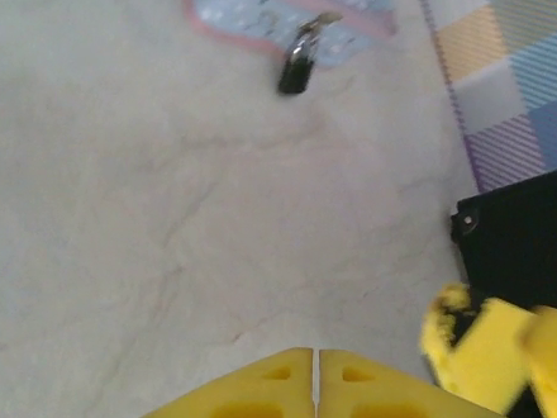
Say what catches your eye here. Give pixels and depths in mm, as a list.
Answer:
- padlock [294, 75]: 391 mm

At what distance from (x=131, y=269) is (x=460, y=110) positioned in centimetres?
60.8

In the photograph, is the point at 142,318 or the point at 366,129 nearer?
the point at 142,318

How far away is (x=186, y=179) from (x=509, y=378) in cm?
20.8

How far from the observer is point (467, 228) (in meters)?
0.52

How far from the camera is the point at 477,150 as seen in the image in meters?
0.71

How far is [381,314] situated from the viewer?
0.41 meters

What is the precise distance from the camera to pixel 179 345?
274 millimetres

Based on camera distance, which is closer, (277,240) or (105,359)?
(105,359)

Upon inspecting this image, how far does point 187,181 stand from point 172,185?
12 millimetres

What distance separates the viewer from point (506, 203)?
489 mm

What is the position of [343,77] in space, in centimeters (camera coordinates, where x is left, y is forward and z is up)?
(-6.4, 48.0, 12.9)

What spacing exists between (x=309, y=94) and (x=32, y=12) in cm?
22.6

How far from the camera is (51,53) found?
270mm

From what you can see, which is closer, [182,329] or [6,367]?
[6,367]

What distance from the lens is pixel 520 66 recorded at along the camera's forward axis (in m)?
0.67

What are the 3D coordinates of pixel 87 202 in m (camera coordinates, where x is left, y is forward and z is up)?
(0.097, 0.262, 0.004)

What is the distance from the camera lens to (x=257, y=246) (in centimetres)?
33.5
